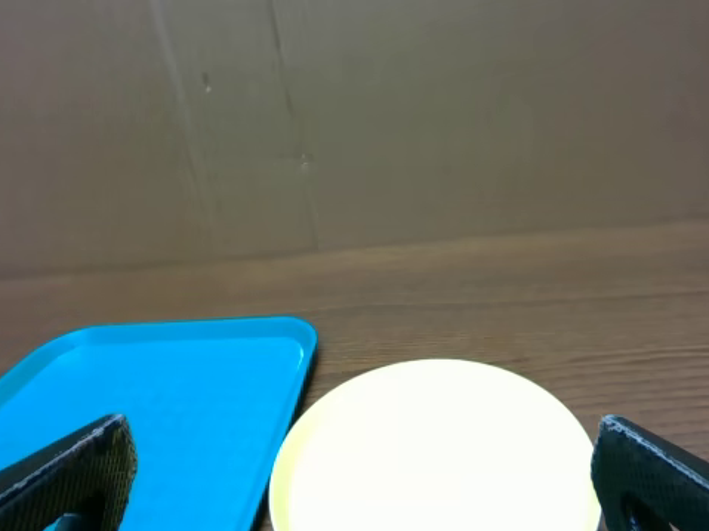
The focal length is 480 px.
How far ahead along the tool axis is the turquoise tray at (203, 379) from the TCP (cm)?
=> 27.3 cm
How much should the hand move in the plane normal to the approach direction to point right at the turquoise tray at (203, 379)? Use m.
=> Left by 0.143 m and down by 0.199 m
